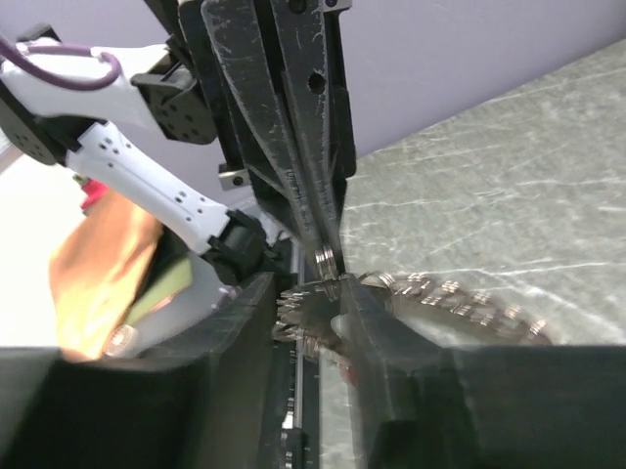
which is deeper the spot at (90, 451) or the spot at (512, 61)
1) the spot at (90, 451) 2) the spot at (512, 61)
-> 2) the spot at (512, 61)
How far off is the spot at (202, 300) from the spot at (294, 371)?
1) 38 cm 2) 19 cm 3) 27 cm 4) 54 cm
-> 3) 27 cm
Between the spot at (536, 72) and the spot at (90, 451), what's the distance?
1) 39 cm 2) 82 cm
-> 2) 82 cm
Is the separation between the spot at (294, 371) and the camera under 20 cm?
1) Yes 2) No
-> 2) No
How far does the spot at (92, 312) lie from the point of view of this shot?
1) 77 cm 2) 17 cm 3) 36 cm
-> 1) 77 cm
Of the spot at (567, 114) and the spot at (536, 72), which sits deeper in the scene?
1) the spot at (536, 72) 2) the spot at (567, 114)
-> 1) the spot at (536, 72)
The spot at (202, 300) is how far from the camera?
1) 69 cm 2) 42 cm
-> 1) 69 cm
